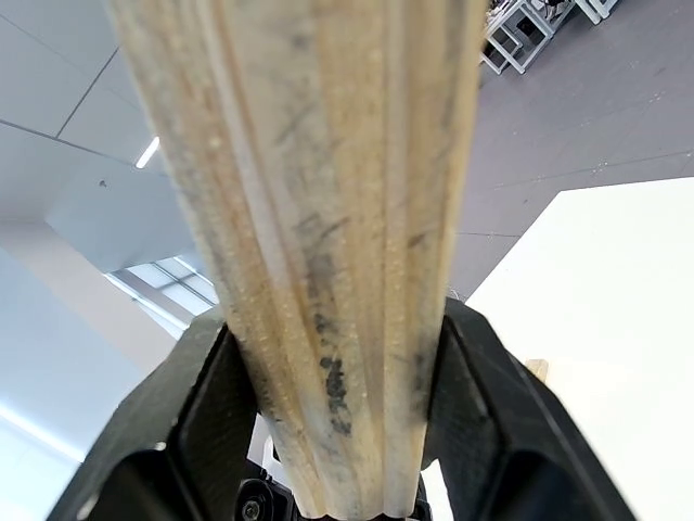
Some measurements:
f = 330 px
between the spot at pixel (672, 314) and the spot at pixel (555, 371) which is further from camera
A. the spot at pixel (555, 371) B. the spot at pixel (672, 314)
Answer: A
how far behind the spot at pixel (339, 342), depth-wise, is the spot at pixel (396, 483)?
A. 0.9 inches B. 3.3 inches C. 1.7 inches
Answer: A
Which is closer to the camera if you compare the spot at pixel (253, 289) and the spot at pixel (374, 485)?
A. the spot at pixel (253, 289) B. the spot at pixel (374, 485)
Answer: A
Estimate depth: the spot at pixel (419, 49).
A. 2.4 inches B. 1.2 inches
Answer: A
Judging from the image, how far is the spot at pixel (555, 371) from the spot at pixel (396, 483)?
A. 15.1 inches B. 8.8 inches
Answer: A
